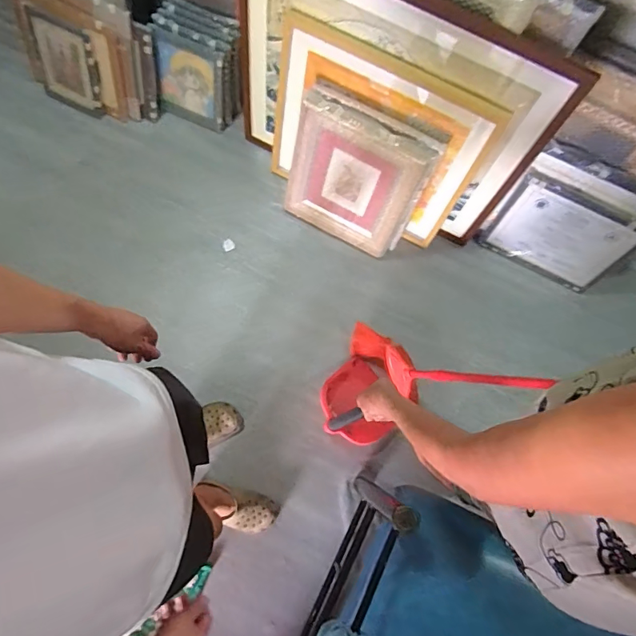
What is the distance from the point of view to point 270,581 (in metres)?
1.238

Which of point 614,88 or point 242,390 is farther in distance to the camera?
point 242,390

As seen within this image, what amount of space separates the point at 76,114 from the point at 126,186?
0.302 meters

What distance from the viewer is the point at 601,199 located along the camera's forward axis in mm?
1278

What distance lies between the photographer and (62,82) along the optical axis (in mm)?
1490

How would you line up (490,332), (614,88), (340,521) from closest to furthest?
(614,88)
(340,521)
(490,332)

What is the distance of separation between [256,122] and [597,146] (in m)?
0.943

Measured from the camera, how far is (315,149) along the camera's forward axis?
1284 millimetres

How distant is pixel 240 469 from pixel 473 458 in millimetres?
948

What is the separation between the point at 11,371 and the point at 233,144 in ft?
4.527

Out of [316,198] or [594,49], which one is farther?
[316,198]

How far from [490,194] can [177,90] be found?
3.304 feet

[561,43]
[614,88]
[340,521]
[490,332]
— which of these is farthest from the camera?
[490,332]

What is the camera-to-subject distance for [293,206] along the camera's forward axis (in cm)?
147.4

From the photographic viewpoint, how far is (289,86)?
1293 millimetres

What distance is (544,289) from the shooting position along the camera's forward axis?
146.8cm

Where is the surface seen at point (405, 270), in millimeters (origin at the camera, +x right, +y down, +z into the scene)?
(278, -149, 1483)

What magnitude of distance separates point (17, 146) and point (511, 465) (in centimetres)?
175.8

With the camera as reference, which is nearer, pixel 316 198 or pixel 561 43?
pixel 561 43

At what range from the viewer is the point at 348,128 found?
1.194 metres

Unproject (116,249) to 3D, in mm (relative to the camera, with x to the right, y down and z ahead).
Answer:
(-662, -220, 1491)

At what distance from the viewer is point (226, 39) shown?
138.4cm

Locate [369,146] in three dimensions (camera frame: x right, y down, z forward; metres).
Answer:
(0.130, -0.439, 1.211)
